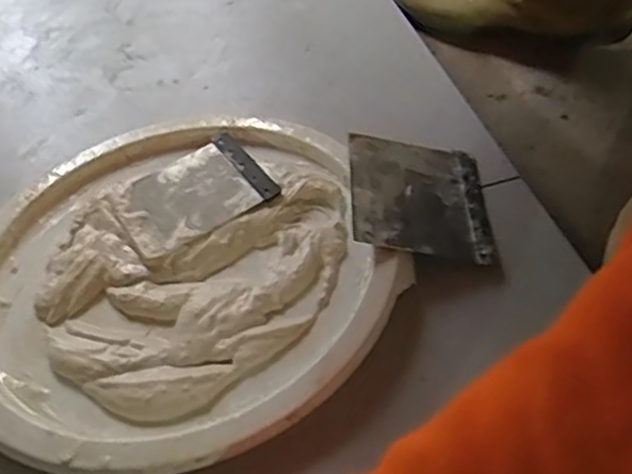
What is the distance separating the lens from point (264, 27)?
68.5cm

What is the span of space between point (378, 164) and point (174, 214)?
0.154m

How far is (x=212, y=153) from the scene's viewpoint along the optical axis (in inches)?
20.83

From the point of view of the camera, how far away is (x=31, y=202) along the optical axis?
52.1 cm

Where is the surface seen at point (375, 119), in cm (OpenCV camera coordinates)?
(5.3, -10.3, 58.0)

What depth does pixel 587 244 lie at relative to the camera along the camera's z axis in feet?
1.608

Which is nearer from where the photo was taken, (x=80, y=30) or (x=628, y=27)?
(x=628, y=27)

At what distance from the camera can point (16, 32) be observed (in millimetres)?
721

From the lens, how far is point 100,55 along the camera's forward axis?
0.680 m

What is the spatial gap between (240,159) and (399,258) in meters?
0.157

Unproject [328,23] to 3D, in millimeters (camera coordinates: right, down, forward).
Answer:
(13, -218, 676)

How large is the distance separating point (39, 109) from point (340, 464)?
440 mm

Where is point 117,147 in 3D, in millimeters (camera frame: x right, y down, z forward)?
(-160, -73, 557)

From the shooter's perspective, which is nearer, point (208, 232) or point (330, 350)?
point (330, 350)

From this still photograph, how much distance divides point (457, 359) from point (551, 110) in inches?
11.74

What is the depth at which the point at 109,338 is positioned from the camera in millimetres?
439

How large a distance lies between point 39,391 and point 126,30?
0.417 meters

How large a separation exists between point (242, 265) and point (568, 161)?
29.1 cm

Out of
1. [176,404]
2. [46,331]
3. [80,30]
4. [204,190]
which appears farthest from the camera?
[80,30]

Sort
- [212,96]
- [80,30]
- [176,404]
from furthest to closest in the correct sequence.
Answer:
[80,30]
[212,96]
[176,404]

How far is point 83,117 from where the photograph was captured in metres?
0.614

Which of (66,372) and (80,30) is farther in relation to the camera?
(80,30)

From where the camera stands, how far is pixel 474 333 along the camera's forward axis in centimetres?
42.9
